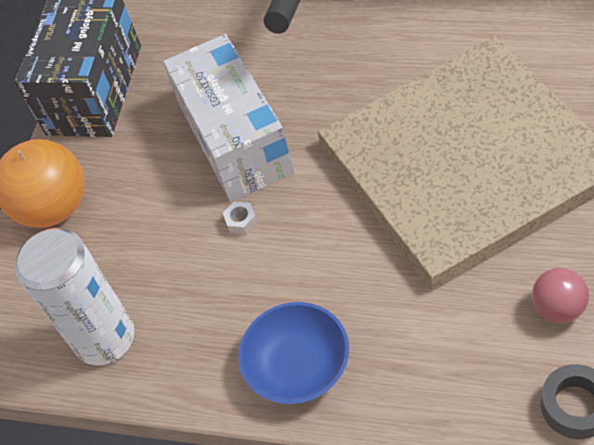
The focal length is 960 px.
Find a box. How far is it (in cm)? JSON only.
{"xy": [79, 67], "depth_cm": 88.1}
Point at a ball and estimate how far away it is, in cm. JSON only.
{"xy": [560, 295], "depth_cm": 72.3}
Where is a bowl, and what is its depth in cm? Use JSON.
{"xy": [293, 352], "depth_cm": 77.1}
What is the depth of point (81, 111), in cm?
90.7
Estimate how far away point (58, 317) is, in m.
0.723
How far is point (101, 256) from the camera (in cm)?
85.8
